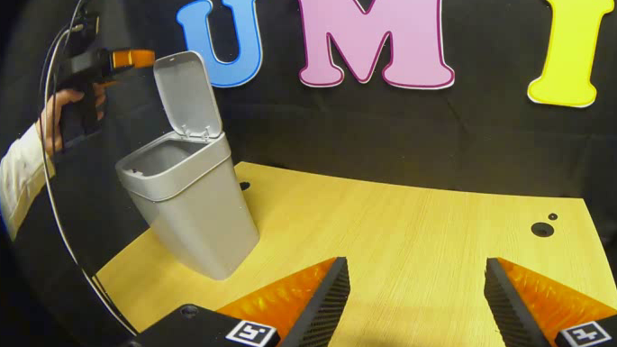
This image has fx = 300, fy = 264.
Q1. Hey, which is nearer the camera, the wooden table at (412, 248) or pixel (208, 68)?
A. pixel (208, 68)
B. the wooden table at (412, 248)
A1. B

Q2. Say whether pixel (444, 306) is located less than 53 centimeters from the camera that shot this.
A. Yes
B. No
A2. A

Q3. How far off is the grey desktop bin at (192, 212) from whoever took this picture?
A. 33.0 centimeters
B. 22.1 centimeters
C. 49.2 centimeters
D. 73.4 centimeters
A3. C

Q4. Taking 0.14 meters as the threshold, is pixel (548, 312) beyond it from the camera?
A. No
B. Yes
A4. A

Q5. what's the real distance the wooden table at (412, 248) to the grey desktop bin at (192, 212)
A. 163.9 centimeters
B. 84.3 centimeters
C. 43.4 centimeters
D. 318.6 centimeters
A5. C

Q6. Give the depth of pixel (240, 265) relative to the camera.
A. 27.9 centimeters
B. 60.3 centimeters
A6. B

